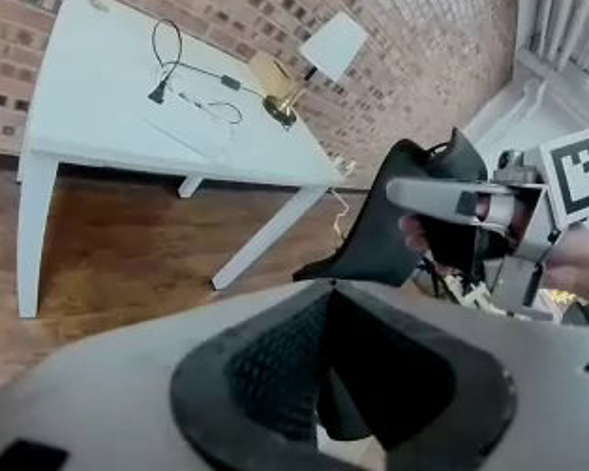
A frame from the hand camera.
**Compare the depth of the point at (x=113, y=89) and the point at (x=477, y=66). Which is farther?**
the point at (x=477, y=66)

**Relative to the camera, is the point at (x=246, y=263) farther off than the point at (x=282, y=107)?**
yes

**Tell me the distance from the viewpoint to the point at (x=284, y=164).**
26.9 in

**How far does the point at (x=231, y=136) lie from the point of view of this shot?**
23.2 in

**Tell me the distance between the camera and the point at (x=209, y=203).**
60.3 in

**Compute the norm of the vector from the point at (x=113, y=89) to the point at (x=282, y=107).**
20.8 in

